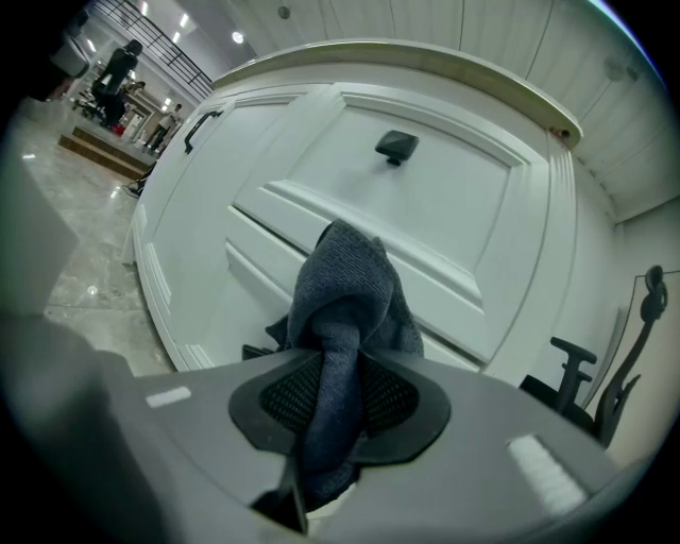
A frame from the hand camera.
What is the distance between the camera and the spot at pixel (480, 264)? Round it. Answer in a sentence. The range from the camera to the spot at pixel (480, 264) is 9 cm.
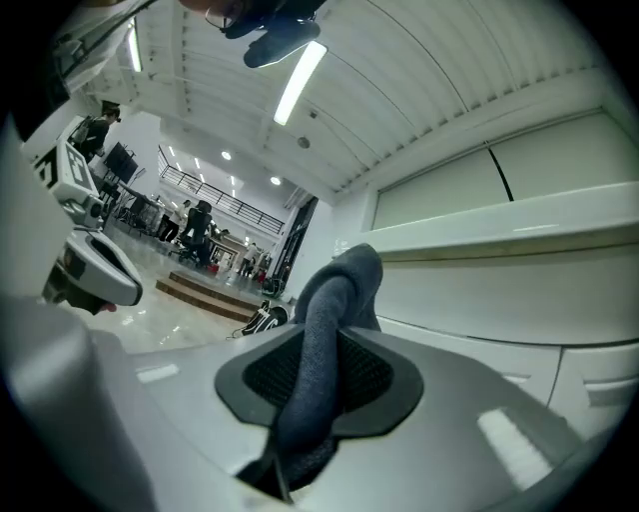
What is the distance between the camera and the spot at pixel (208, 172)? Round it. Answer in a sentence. The range from the camera to the spot at pixel (208, 172) is 455 cm.
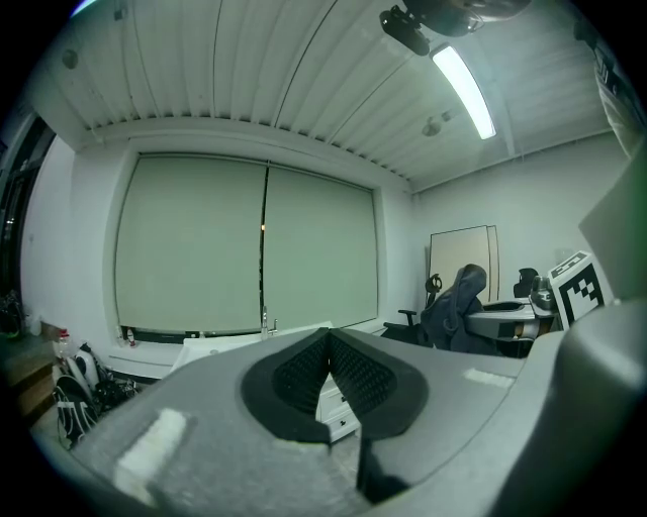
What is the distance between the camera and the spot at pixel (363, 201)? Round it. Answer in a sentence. The range from the camera to the spot at pixel (363, 201) is 230 cm.
